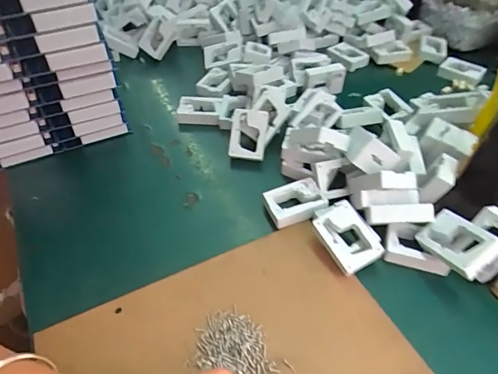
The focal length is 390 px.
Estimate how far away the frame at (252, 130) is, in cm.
45.6
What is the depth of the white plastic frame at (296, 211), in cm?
40.2
